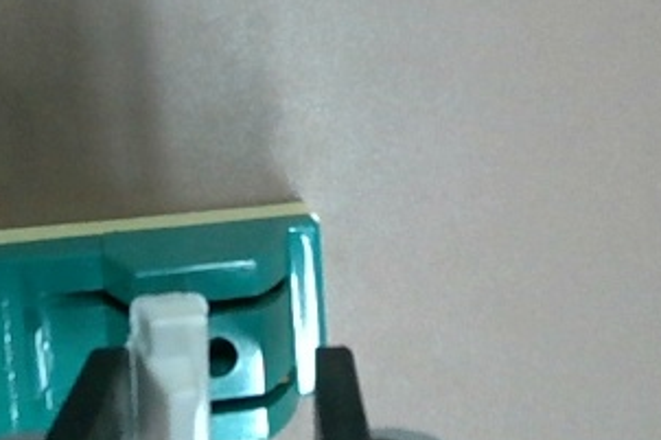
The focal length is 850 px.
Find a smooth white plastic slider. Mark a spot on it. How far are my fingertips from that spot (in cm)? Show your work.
Where the fingertips would meet: at (219, 408), depth ≈ 16.4 cm
Smooth white plastic slider: at (169, 336), depth ≈ 15.9 cm
Ahead = object depth − fingertip depth = 15.9 − 16.4 = -0.5 cm
Right of the fingertips ≈ -0.9 cm
Down from the fingertips ≈ -1.5 cm
Distance = √(ahead² + right² + down²) = √((-0.5)² + (-0.9)² + (-1.5)²) = 1.8 cm
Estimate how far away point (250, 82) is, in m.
0.223
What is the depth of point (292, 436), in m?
0.232
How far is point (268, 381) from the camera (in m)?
0.183
